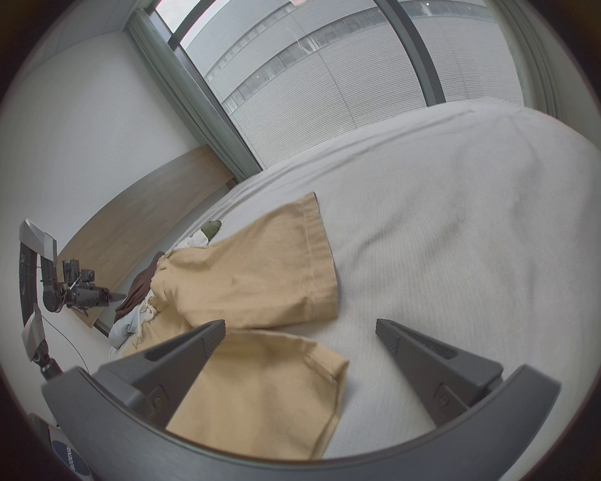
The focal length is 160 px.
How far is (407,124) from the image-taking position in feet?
1.303

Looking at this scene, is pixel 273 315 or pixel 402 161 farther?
pixel 402 161

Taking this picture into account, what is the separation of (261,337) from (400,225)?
150 mm

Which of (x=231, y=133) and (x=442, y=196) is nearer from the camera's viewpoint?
(x=442, y=196)

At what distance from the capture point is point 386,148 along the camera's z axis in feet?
0.989

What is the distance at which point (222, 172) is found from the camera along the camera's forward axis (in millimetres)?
1249

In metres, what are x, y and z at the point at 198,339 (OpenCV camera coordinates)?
(-0.048, 0.047, 0.062)

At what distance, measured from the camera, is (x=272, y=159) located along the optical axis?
1229mm

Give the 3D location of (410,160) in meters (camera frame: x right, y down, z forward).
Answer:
(0.182, -0.132, 0.216)

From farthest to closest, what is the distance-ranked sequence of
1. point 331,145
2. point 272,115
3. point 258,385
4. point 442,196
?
1. point 272,115
2. point 331,145
3. point 442,196
4. point 258,385

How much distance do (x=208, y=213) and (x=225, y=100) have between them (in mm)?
966

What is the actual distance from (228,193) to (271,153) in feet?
1.551

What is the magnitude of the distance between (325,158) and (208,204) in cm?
105.8

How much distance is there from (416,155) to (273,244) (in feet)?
0.919

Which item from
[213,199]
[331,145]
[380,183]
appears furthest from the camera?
[213,199]

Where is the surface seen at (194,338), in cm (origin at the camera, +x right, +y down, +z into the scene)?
(-4.9, 4.6, 6.0)

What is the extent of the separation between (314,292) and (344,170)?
278 millimetres

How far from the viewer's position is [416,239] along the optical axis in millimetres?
116

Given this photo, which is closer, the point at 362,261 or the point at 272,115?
the point at 362,261

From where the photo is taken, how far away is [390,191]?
18.4 cm

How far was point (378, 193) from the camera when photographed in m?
0.195

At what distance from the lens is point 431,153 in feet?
0.652

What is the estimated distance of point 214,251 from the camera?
291 mm
